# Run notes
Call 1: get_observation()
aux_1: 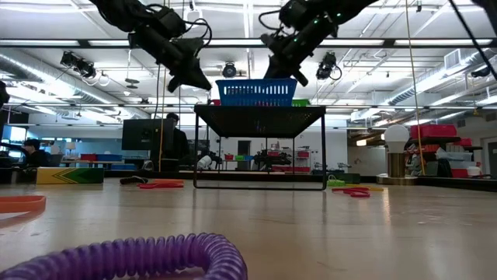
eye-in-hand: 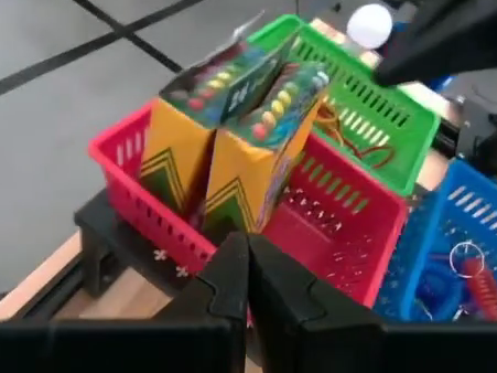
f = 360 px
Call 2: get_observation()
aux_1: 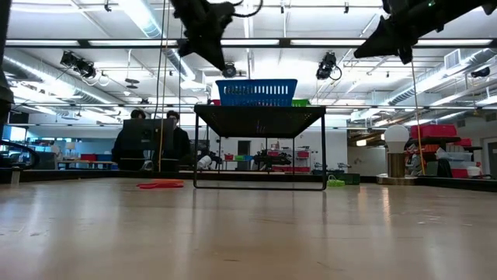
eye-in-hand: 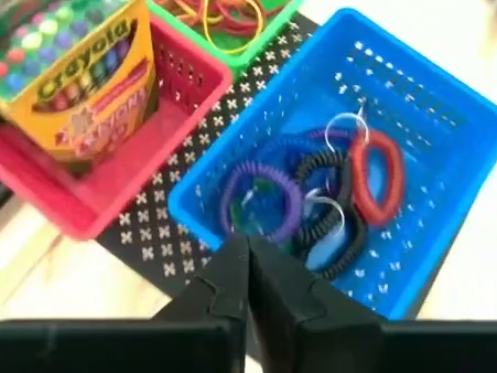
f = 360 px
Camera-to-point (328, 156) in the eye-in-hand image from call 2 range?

8.0 in

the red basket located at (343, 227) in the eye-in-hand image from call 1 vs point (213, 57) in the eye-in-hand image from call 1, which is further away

The red basket located at (343, 227) in the eye-in-hand image from call 1

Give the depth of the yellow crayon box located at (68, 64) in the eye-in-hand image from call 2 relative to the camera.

5.3 in

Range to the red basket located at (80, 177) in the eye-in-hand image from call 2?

8.1 in

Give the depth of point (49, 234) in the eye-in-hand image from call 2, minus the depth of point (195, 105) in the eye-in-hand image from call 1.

7.4 in

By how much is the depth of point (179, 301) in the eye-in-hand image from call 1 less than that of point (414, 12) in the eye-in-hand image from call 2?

15.8 in

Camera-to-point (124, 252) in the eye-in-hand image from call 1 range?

7.9 in

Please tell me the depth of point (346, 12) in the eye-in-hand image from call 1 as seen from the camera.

110.7 in

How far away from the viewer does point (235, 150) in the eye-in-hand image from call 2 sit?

7.5 in

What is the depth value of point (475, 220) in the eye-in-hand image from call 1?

11.1 in

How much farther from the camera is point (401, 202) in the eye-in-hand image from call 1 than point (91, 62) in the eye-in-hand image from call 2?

3.0 in

